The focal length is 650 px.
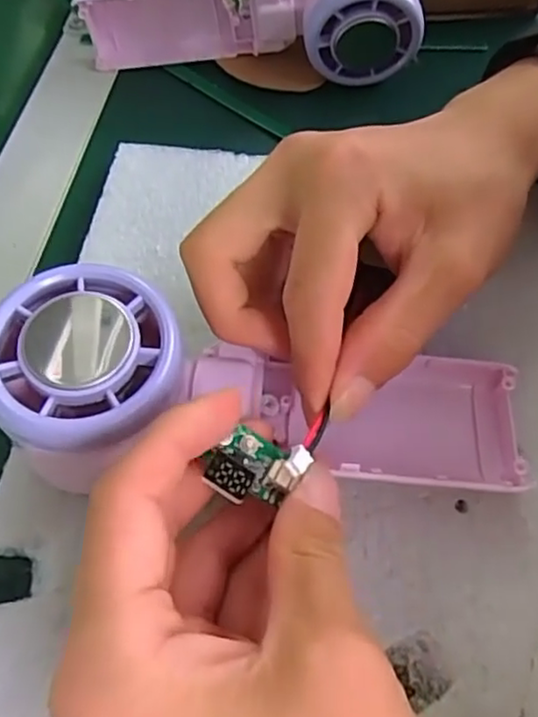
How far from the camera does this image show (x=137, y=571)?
0.470 feet

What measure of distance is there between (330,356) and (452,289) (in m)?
0.041

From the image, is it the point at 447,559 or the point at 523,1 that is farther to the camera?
the point at 523,1

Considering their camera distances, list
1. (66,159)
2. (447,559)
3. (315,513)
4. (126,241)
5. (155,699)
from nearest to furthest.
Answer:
(155,699) < (315,513) < (447,559) < (126,241) < (66,159)

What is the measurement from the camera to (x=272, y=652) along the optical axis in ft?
0.471

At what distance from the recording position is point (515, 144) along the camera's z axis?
211 millimetres

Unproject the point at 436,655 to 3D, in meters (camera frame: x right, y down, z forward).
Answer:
(0.049, 0.084, 0.202)

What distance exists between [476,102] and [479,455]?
0.409 ft

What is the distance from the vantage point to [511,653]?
19.9 centimetres

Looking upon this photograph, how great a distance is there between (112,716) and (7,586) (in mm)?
110

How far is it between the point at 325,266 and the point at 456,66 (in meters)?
0.207

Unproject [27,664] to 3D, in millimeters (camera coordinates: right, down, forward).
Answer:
(-68, 85, 200)

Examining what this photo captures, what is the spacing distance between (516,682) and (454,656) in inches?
0.68

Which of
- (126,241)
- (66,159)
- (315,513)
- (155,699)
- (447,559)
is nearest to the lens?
(155,699)

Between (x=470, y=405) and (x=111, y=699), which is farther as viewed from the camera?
(x=470, y=405)

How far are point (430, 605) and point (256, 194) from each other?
5.27 inches

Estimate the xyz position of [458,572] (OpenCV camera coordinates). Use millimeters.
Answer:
(58, 64, 210)

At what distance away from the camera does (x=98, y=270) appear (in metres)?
0.198

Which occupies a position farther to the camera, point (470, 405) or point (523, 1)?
point (523, 1)

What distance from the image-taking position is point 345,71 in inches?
12.16

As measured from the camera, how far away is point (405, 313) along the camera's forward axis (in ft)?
0.623

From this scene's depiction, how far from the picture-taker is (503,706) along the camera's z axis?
194 mm

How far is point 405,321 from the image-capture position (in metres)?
0.190
